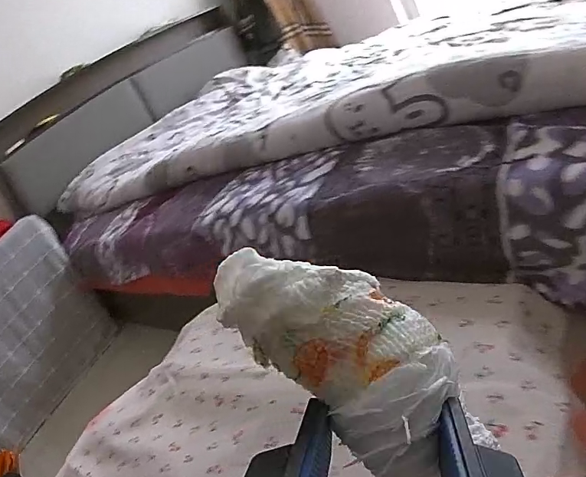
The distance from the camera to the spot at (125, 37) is 83 inches.
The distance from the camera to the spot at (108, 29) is 81 inches.
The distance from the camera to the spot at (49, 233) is 56 inches.
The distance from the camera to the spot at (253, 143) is 35 inches.
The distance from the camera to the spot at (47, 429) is 51 inches.
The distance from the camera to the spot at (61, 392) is 55 inches.
